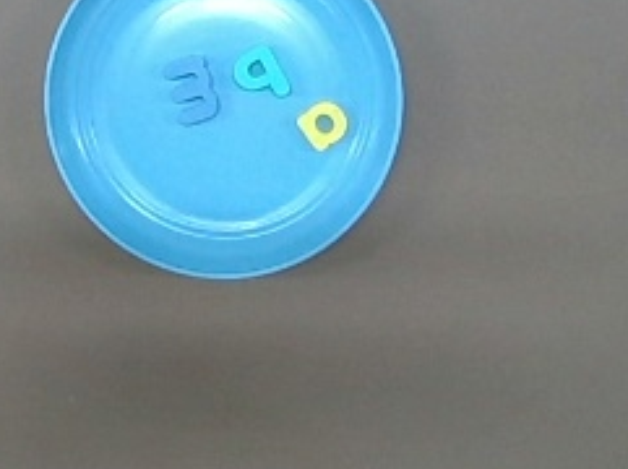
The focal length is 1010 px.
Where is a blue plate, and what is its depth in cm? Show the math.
Pixel: (214, 209)
Edge pixels: (42, 101), (405, 101)
Size in the image = 405 − 42 = 363 px
Actual size ≈ 19.8 cm
Distance from the camera = focal length × actual size / size in the image = 1010 × 19.8 / 363 = 55.1 cm
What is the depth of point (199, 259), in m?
0.569
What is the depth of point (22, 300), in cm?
59.7
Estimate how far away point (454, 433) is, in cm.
59.8
